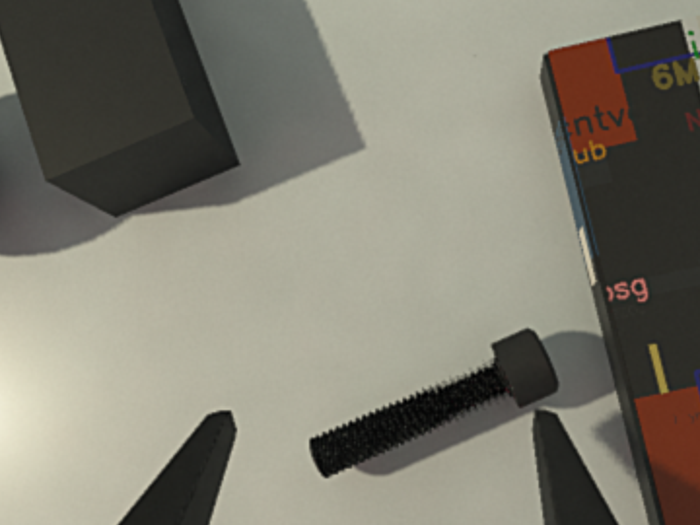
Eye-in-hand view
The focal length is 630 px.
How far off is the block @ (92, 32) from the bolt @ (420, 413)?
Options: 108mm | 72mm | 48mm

108mm

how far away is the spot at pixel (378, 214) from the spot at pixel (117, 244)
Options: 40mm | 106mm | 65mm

65mm

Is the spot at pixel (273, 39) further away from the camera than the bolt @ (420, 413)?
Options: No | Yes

Yes

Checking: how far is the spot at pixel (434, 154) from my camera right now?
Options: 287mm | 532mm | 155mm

155mm

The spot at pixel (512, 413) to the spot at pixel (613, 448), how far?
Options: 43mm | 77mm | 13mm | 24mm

24mm

